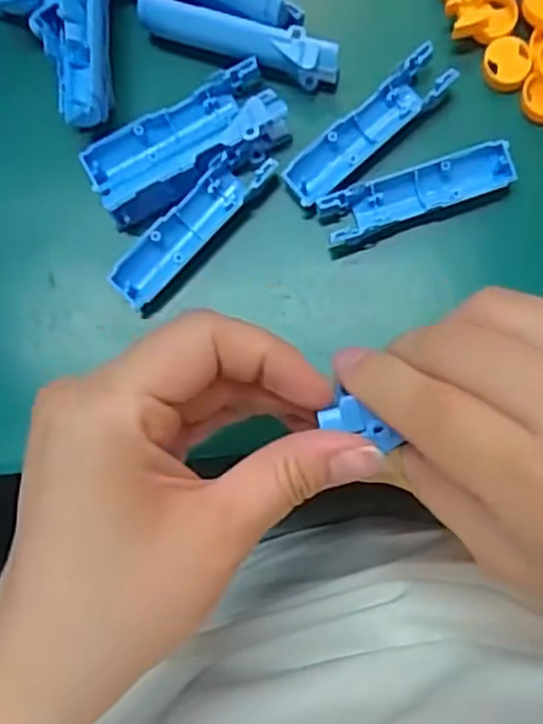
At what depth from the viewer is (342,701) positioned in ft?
0.880

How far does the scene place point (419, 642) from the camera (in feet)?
0.934

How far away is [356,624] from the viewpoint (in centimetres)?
29.8

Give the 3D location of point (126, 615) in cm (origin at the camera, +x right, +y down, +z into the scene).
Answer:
(-3.7, 6.7, 17.9)

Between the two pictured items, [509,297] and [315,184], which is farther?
[315,184]

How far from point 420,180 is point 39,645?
21.7 centimetres

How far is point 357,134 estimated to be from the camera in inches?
11.61

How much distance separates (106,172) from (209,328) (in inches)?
5.08

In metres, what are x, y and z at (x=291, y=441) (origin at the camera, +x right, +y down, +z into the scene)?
(0.006, 0.025, 0.207)

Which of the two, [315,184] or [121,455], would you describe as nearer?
[121,455]

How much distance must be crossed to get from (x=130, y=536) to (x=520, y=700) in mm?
175

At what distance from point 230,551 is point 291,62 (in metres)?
0.192

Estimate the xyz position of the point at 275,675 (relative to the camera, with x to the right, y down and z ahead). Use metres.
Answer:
(0.001, 0.136, 0.287)

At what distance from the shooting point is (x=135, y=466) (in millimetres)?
186

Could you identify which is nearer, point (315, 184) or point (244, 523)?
point (244, 523)

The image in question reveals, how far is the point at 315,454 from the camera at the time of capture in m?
0.204

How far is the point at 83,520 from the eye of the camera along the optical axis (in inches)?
7.29

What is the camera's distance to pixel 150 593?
182 mm

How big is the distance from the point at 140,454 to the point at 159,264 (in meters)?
0.123

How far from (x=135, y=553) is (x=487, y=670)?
0.566ft

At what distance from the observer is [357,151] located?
0.964 feet
